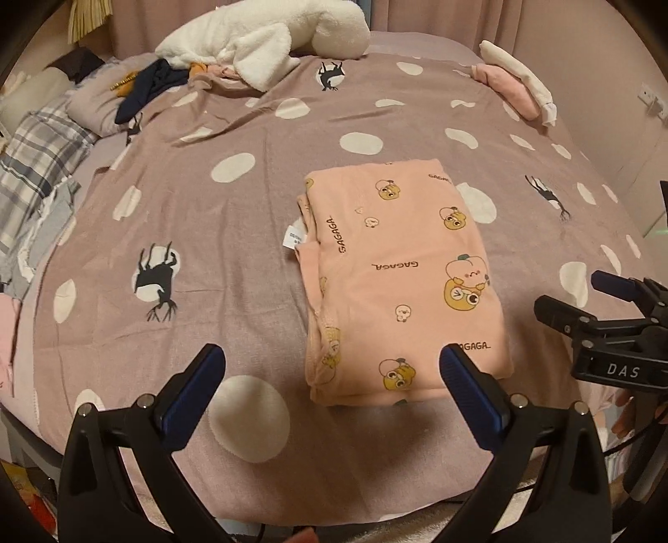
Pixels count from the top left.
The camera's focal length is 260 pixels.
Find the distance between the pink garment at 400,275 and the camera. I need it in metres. 0.191 m
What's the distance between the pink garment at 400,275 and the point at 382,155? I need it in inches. 8.5 in
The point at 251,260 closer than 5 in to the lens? No
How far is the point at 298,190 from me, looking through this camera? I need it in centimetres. 28.3 cm
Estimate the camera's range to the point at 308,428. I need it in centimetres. 15.8 cm
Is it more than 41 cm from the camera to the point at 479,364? No
